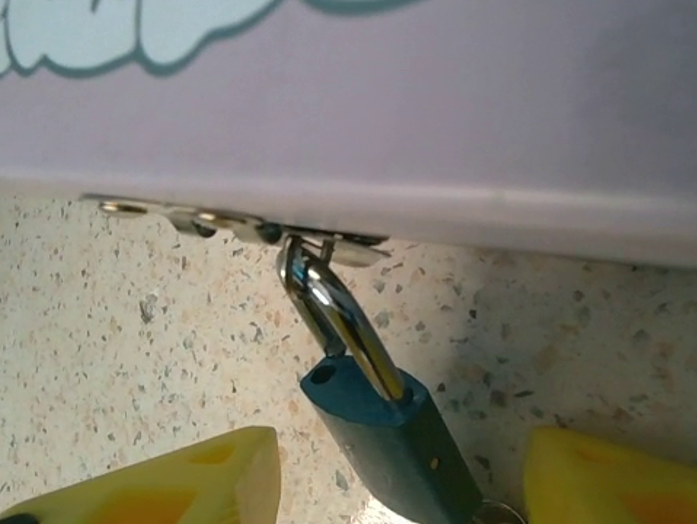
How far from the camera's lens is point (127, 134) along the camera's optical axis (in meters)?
0.042

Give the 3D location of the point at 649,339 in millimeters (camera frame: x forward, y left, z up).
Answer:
(86, -47, -12)

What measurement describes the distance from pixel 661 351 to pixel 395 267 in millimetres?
52

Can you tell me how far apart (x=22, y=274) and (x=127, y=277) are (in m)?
0.072

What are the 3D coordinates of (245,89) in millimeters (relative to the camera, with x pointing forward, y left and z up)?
(35, 6, 10)

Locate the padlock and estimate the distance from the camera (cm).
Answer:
(393, 438), 7.6 cm

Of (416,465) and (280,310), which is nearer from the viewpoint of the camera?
(416,465)

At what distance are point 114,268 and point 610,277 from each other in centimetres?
14.9

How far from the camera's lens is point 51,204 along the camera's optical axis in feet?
0.708

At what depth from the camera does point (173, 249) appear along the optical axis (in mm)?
166

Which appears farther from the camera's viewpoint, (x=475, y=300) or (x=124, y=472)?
(x=475, y=300)

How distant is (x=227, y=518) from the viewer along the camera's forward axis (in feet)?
0.232

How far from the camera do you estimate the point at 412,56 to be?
0.027 metres

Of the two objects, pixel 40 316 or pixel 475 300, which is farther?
pixel 40 316

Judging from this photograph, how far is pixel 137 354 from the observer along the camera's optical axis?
172 mm

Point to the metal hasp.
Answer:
(237, 223)

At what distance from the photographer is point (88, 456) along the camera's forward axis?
0.599 feet

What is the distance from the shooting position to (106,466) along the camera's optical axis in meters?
0.176

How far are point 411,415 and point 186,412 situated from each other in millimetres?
97
